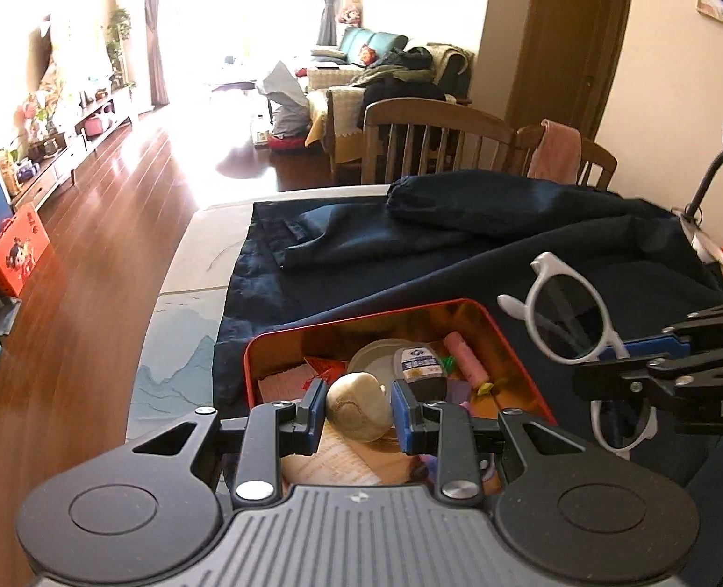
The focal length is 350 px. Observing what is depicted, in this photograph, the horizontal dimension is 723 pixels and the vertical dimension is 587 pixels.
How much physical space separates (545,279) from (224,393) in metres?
0.23

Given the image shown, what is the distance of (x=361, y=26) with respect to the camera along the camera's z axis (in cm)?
341.3

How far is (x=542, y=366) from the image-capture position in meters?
0.30

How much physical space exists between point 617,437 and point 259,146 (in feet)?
9.04

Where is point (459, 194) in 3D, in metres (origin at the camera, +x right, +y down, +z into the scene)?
(0.128, -0.130, 0.434)

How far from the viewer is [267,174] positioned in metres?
2.15

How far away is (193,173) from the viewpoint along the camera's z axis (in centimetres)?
214.2

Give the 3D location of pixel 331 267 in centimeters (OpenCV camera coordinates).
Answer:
(-3.2, -2.7, 36.8)

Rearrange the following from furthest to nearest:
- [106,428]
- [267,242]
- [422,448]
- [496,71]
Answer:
[496,71]
[106,428]
[267,242]
[422,448]

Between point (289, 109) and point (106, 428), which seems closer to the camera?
point (106, 428)

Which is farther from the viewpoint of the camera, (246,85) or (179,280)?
(246,85)

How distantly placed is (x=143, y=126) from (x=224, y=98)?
104.1cm

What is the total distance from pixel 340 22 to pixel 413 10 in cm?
176.2

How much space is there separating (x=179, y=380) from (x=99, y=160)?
10.826 ft

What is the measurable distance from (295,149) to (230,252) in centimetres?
220.3

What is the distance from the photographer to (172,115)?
3129 millimetres

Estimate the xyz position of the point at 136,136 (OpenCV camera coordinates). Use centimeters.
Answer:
(-223.6, -159.4, 272.1)

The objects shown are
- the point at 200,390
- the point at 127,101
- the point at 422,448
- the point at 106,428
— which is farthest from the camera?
the point at 127,101

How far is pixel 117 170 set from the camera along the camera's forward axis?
7.213 feet

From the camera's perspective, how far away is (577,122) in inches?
81.78

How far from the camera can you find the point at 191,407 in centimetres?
24.4

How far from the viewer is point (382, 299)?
29.4cm

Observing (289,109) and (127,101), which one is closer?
(289,109)
